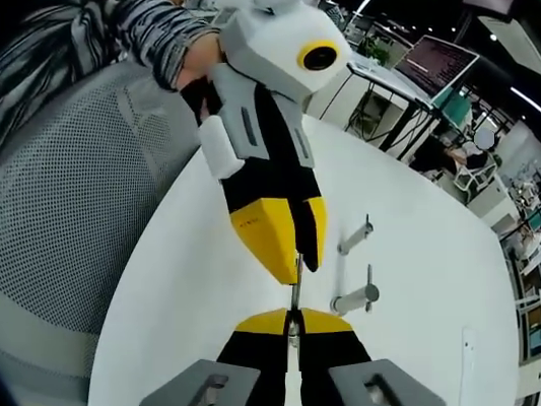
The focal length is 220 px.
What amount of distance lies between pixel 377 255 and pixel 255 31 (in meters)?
0.32

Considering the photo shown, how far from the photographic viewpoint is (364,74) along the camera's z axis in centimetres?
41.0

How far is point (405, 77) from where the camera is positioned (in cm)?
53.0

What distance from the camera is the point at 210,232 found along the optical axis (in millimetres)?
246

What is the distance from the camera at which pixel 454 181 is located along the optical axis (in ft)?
5.48

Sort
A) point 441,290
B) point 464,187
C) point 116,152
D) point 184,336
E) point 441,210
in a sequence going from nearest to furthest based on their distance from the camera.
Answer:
point 184,336, point 116,152, point 441,290, point 441,210, point 464,187

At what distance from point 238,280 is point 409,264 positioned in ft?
0.94

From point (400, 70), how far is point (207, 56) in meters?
0.78

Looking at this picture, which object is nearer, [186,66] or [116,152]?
[186,66]

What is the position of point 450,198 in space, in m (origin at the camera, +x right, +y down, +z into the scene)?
(0.584, -0.025, 0.522)

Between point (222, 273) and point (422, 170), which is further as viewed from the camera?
point (422, 170)

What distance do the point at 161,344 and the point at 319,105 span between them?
7.329 ft

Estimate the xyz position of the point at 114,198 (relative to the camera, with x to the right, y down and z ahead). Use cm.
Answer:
(-18.6, -0.8, 20.6)

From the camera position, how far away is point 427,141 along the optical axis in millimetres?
1731

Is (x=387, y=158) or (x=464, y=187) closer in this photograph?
(x=387, y=158)

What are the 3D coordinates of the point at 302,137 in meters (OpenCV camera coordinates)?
(0.024, -0.050, 0.157)

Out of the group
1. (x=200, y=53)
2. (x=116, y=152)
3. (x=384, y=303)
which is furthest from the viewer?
(x=384, y=303)

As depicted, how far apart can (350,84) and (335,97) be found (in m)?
0.22

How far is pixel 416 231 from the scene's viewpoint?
35.8cm

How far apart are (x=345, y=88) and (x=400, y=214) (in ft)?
5.80

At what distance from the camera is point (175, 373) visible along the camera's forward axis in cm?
14.1

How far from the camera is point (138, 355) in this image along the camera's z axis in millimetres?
139

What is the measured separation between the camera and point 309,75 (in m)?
0.13
